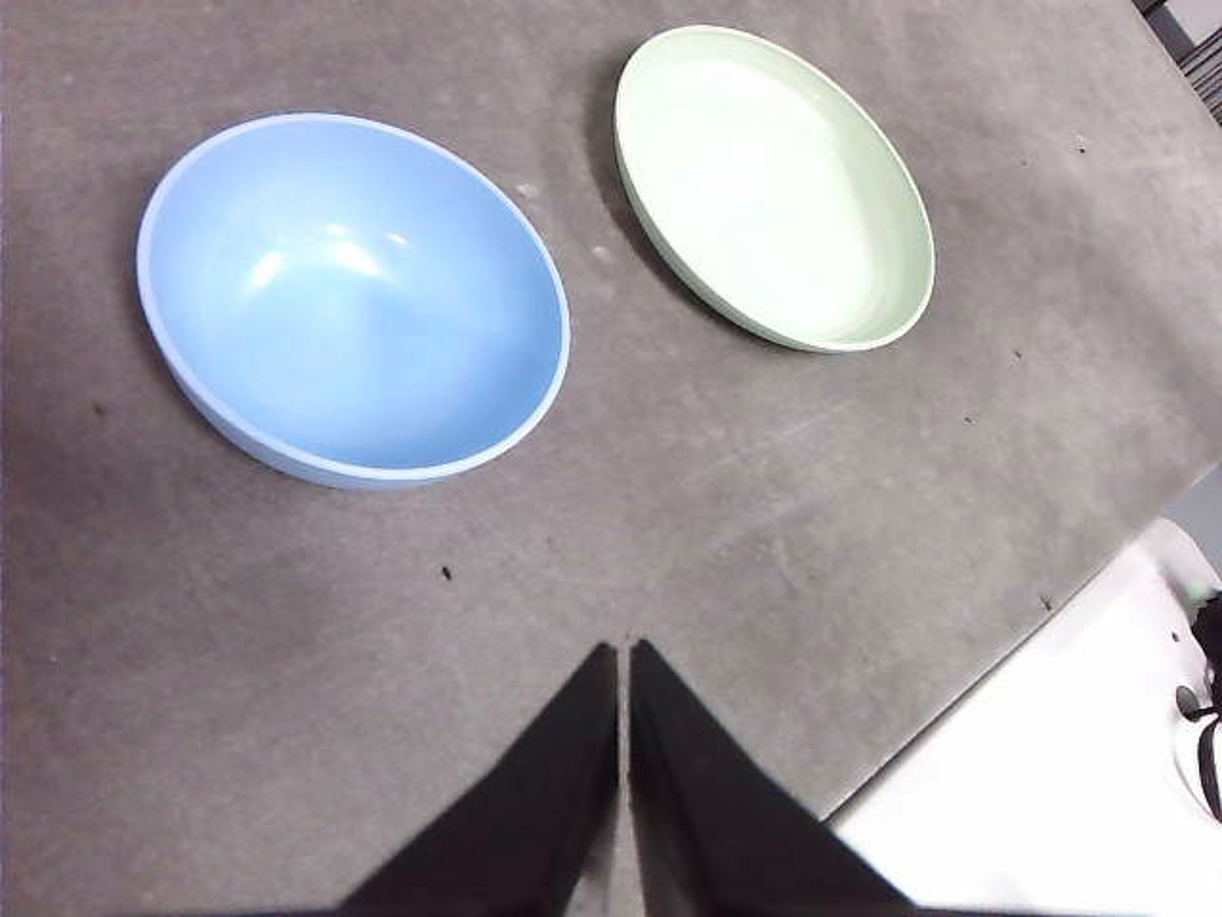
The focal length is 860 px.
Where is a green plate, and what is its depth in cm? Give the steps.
Location: (770, 191)
Edges: (634, 55), (908, 330)
Span in pixels = sqrt((908 - 634)^2 + (330 - 55)^2) = 388 px
True span ≈ 19.8 cm
Distance = focal length * true span / span in pixels = 860 * 19.8 / 388 = 43.9 cm
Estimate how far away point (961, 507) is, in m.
0.458
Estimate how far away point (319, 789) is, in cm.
26.9
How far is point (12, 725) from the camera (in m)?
0.240
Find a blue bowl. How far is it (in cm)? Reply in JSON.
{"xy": [354, 304], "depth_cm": 32.8}
